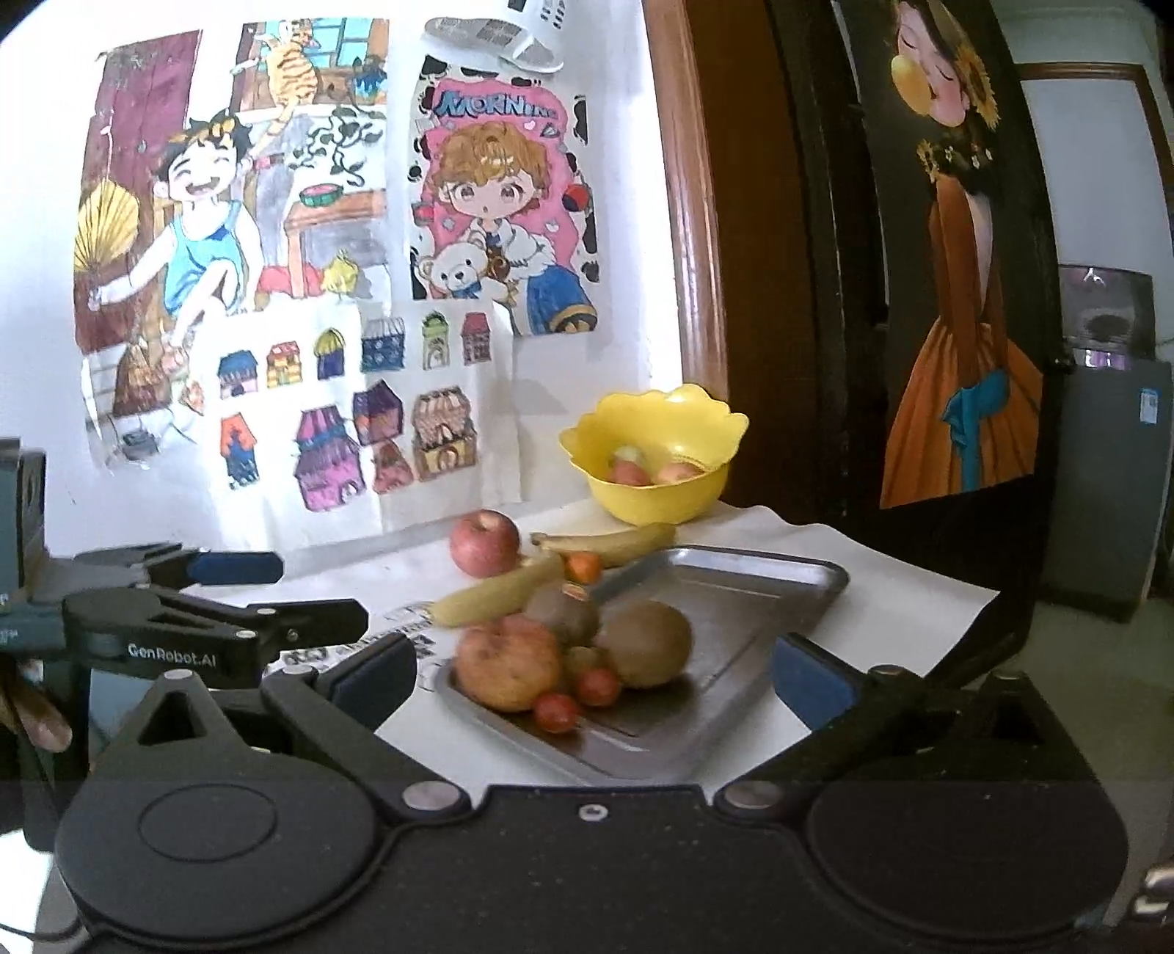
I'd like to know the width of the brown kiwi at pixel [646, 641]. Use m. Leave out the unit. 0.057
Can you see whether the brown kiwi at pixel [646, 641] or the yellow bowl is farther from the camera? yellow bowl
Depth comparison between the metal tray and the reddish apple at pixel [483, 541]: which is farther? reddish apple
